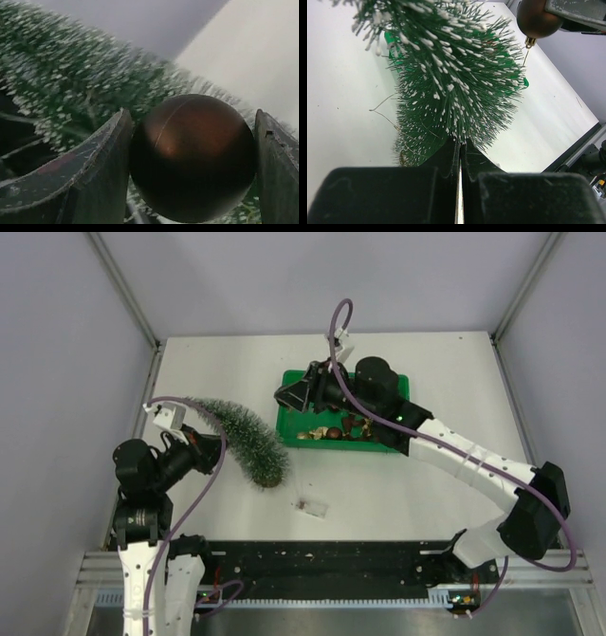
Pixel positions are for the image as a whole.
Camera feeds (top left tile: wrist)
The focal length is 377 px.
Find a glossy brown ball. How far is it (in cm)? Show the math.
Pixel: (192, 158)
Edge pixels: (159, 103), (226, 212)
Apparent size = √((226 − 159)² + (212 − 103)²) = 128 px
Real size ≈ 4.4 cm
Distance = focal length × real size ÷ apparent size = 377 × 4.4 ÷ 128 = 13.0 cm
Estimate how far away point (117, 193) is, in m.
0.07
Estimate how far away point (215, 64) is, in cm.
63.6
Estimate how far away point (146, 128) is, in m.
0.13
